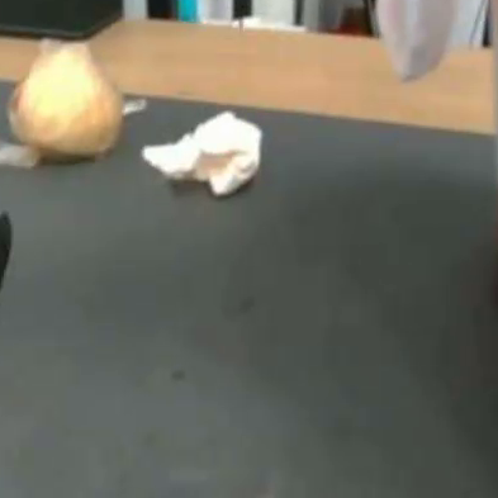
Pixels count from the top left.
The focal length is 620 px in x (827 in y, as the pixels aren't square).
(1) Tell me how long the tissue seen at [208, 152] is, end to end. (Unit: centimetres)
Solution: 7.2 centimetres
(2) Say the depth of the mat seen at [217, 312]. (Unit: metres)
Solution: 0.341 metres
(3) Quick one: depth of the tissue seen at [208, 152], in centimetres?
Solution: 42.8 centimetres
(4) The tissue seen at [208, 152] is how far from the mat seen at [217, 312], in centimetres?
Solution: 11.5 centimetres
